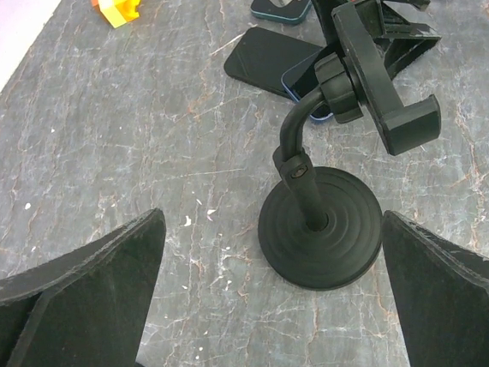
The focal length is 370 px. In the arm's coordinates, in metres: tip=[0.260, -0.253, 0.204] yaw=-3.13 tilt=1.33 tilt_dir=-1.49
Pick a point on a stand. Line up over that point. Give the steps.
Stand: pixel (319, 220)
Where the gripper would land: (329, 286)
Gap right in the picture ≈ -0.001 m
Gap up in the picture ≈ 0.048 m
Picture right, in the arm's axes = (cos(yaw), sin(yaw)) = (cos(-3.13), sin(-3.13)) = (-1.000, -0.012)
Picture up, in the arm's axes = (-sin(yaw), cos(yaw)) = (0.012, -1.000)
Move = gap right × picture right + gap up × picture up = -0.001 × (-1.000, -0.012) + 0.048 × (0.012, -1.000) = (0.002, -0.048) m
Goal = tip + move = (0.260, -0.253) + (0.002, -0.048) = (0.262, -0.301) m
Distance to move = √(0.002² + (-0.048)²) = 0.048 m
Lined up to begin with (within 0.02 m)? 0.048 ≥ 0.02, so no
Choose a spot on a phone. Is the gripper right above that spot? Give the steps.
Phone: pixel (295, 16)
Where the gripper would land: (329, 286)
Gap right in the picture ≈ -0.020 m
Gap up in the picture ≈ 0.306 m
Picture right, in the arm's axes = (cos(yaw), sin(yaw)) = (cos(-3.13), sin(-3.13)) = (-1.000, -0.012)
Picture up, in the arm's axes = (-sin(yaw), cos(yaw)) = (0.012, -1.000)
Move = gap right × picture right + gap up × picture up = -0.020 × (-1.000, -0.012) + 0.306 × (0.012, -1.000) = (0.024, -0.306) m
Goal = tip + move = (0.260, -0.253) + (0.024, -0.306) = (0.284, -0.559) m
Distance to move = √(0.024² + (-0.306)²) = 0.307 m
Lined up (within 0.02 m)? 0.307 ≥ 0.02, so no
